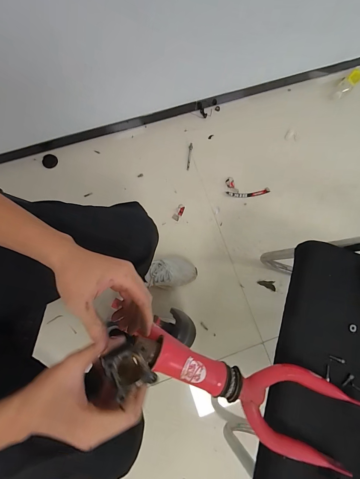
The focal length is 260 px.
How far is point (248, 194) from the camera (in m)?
0.987
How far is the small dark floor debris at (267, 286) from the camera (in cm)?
92.6
